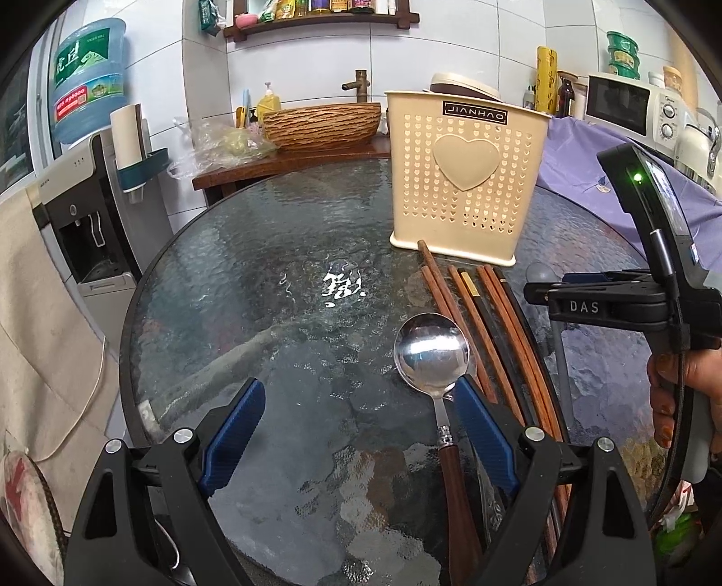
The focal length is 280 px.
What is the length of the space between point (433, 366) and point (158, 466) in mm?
138

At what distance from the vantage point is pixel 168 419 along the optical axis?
13.8 centimetres

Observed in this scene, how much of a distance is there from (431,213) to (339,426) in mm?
201

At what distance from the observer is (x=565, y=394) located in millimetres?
142

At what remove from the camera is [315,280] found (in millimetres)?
243

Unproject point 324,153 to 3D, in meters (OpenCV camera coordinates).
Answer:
(-0.102, -0.417, 0.688)

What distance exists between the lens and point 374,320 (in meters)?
0.20

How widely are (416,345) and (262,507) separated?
0.405ft

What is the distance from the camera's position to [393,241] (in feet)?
0.92

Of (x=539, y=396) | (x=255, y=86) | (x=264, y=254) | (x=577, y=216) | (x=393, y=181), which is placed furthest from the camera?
(x=255, y=86)

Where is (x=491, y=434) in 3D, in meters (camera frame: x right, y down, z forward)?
(0.042, 0.042, 0.075)

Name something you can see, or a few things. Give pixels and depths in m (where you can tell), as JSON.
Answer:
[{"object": "wooden handle", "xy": [458, 503], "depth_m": 0.096}, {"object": "water dispenser", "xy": [90, 225]}, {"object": "round glass table", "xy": [253, 288]}, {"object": "cream perforated utensil holder", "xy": [467, 176], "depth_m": 0.207}, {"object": "clear plastic spoon", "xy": [539, 272]}, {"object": "microwave", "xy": [632, 107]}]

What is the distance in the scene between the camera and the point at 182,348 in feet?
0.60

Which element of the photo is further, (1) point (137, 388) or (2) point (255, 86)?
(2) point (255, 86)

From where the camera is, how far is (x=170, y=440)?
62 mm

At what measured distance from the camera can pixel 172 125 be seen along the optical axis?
56.7cm

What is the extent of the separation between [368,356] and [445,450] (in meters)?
0.08

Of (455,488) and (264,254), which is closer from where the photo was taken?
(455,488)
